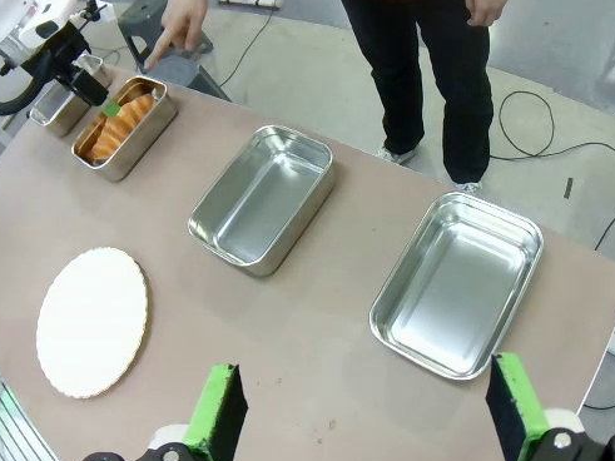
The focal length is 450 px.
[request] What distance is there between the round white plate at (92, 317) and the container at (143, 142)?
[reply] I get 29.5 cm.
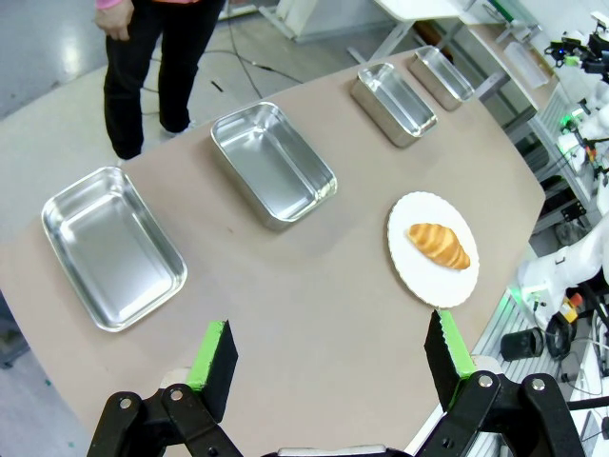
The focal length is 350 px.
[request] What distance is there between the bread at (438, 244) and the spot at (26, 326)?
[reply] I get 64.2 cm.
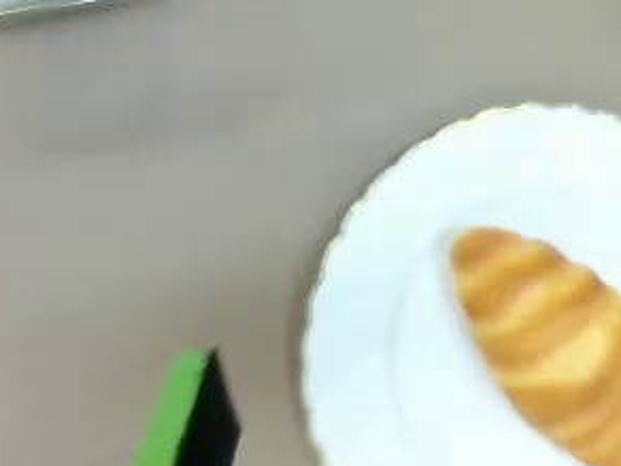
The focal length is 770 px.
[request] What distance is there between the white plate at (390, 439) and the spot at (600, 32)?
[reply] I get 22.0 cm.
